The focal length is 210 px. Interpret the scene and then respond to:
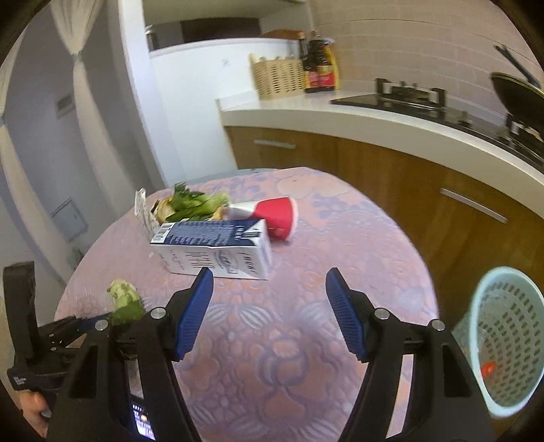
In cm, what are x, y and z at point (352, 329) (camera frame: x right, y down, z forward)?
(3.3, 4.4, 7.3)

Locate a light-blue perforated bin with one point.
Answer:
(507, 347)

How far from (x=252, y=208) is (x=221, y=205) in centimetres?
10.6

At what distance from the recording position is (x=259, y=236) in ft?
0.625

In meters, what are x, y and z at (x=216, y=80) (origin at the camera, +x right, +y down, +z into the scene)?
(-0.171, -0.435, 0.523)

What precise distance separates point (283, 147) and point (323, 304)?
1.349 feet

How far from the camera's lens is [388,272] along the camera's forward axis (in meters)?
0.191

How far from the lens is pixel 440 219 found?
0.957 feet

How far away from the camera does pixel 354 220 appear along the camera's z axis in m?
0.258

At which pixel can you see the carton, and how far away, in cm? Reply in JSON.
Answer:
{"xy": [214, 248], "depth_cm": 19.3}

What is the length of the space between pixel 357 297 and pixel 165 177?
0.596m

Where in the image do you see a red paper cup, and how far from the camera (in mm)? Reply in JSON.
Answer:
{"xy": [275, 218], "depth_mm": 215}

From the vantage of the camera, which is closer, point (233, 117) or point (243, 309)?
point (243, 309)

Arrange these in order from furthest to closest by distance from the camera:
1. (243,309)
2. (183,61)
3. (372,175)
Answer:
(183,61)
(372,175)
(243,309)

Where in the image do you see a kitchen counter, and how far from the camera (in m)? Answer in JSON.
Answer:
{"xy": [374, 119], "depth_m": 0.285}

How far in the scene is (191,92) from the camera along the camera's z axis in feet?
1.610

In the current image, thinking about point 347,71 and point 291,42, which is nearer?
point 291,42

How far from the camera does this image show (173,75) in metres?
0.426

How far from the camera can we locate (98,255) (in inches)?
11.56

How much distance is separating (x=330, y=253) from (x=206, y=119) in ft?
1.805

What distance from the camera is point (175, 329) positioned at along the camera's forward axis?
0.219 ft
